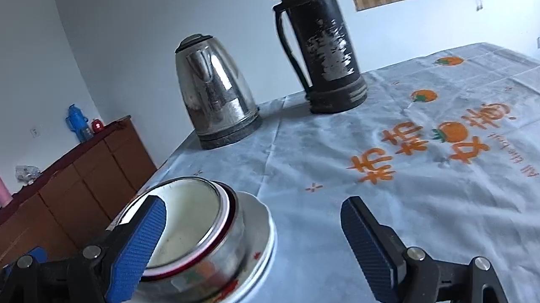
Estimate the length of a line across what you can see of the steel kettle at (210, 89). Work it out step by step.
Real size ≈ 14.6 cm
Opposite edges: (184, 100), (243, 76)
Size in the image = √((243 − 184)² + (100 − 76)²) = 64 px
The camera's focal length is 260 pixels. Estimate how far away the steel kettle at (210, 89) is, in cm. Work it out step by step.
Depth = focal length × real size ÷ size in the image = 260 × 14.6 ÷ 64 = 59.3 cm
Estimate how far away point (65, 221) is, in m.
1.422
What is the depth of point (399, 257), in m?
0.072
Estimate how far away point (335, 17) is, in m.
0.439
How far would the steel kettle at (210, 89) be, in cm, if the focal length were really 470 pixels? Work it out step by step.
Depth = focal length × real size ÷ size in the image = 470 × 14.6 ÷ 64 = 107.2 cm
